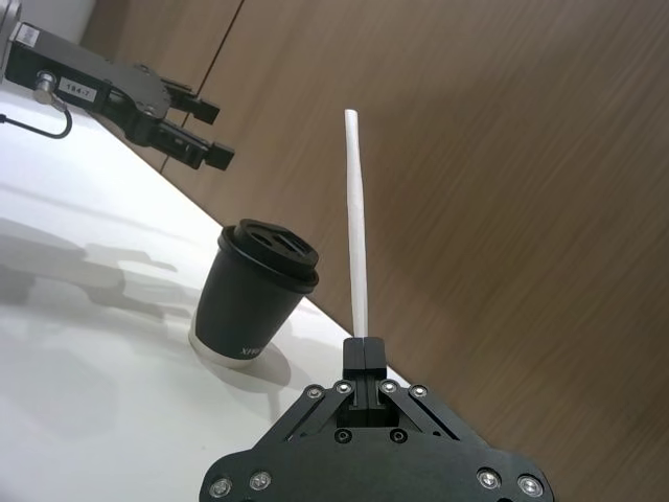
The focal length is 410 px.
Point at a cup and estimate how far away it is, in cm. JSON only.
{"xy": [251, 298], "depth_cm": 30.5}
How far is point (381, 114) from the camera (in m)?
0.527
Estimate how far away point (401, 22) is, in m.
0.517
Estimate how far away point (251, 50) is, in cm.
62.8
